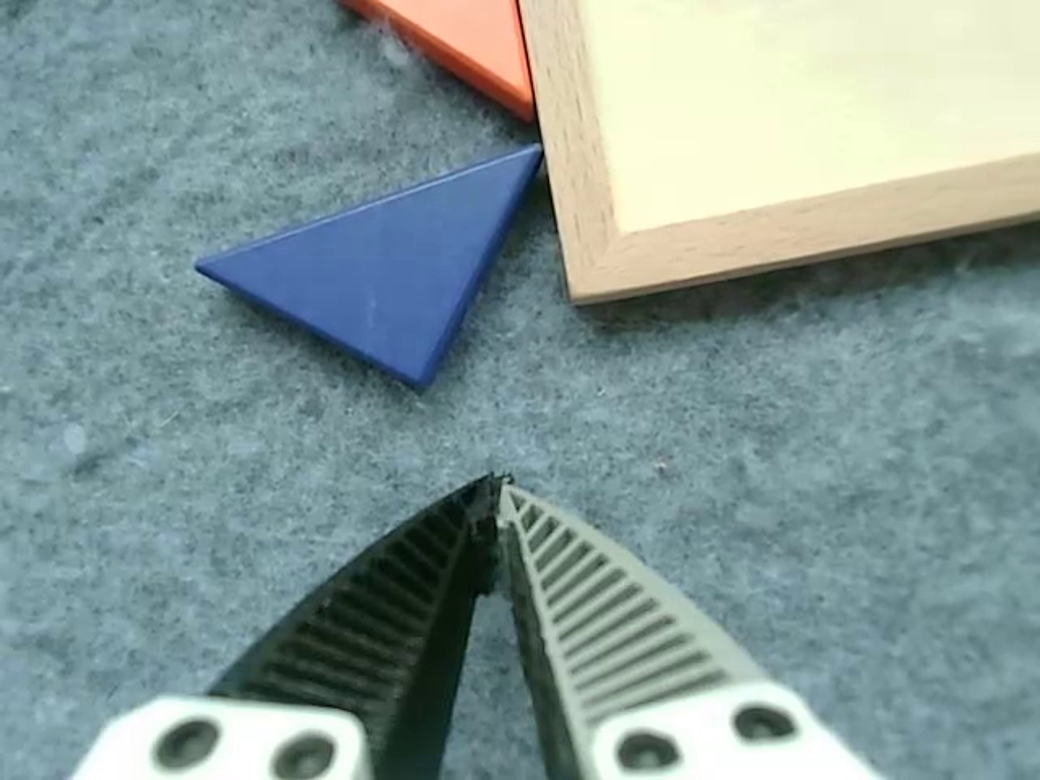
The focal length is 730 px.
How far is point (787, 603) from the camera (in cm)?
12.8
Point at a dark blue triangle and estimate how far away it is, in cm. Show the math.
Location: (381, 277)
Endpoints: (367, 204), (429, 382)
Size in the image = √((429 - 367)² + (382 - 204)²) = 188 px
True size ≈ 3.3 cm
Distance = focal length × true size / size in the image = 730 × 3.3 / 188 = 12.8 cm
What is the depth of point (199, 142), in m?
0.143
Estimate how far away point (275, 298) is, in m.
0.129
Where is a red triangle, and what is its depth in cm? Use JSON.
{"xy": [472, 36], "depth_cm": 12.9}
